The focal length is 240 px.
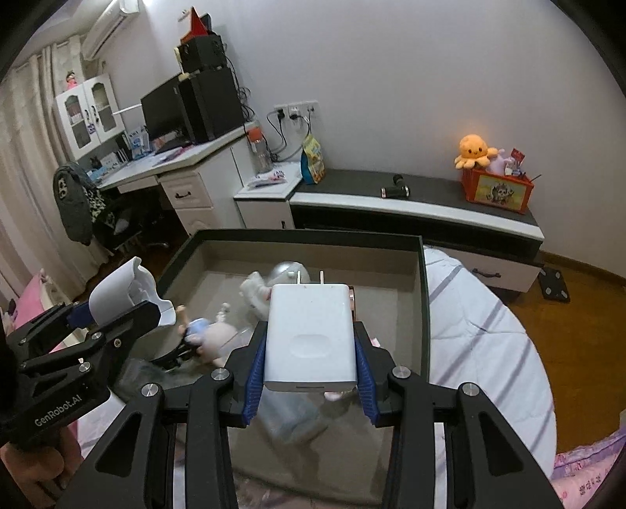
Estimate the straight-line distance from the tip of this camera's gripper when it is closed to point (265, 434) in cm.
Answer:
11.2

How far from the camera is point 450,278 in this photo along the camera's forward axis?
24.2cm

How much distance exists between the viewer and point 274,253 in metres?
0.286

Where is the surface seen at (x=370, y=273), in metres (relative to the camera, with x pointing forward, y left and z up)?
(0.262, -0.069, -0.005)

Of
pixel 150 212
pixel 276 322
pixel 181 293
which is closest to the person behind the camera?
pixel 276 322

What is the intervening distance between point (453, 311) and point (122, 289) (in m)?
0.281

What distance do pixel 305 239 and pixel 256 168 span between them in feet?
3.765

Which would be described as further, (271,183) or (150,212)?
(150,212)

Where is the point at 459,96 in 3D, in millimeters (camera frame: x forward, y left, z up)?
(710, -675, 769)

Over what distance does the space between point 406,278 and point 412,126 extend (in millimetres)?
1030

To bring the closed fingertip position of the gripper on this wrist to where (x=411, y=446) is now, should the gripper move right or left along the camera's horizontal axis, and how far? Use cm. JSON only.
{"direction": "right", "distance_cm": 2.5}

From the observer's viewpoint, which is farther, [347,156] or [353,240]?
[347,156]

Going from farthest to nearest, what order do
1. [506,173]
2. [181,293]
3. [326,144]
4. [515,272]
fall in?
[326,144], [515,272], [506,173], [181,293]

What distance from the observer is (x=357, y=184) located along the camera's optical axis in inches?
42.09

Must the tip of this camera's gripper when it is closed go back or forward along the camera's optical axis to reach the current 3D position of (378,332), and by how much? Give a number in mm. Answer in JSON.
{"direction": "forward", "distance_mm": 87}

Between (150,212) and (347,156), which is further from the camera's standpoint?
(150,212)

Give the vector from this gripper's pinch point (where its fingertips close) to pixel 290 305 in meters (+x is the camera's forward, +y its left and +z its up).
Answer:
(-0.019, 0.010, 0.019)

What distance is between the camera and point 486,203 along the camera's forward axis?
0.826 metres

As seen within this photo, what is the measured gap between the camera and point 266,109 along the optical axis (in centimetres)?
110.1

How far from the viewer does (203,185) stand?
93.4 centimetres

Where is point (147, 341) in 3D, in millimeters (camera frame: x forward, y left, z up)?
(219, 181, -82)

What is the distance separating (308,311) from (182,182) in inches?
43.25

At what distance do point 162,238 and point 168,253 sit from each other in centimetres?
21.8

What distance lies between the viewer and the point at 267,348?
0.321ft

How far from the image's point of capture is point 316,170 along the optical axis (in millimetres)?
1122

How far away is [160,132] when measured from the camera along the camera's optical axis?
3.944 feet

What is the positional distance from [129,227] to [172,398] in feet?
5.884
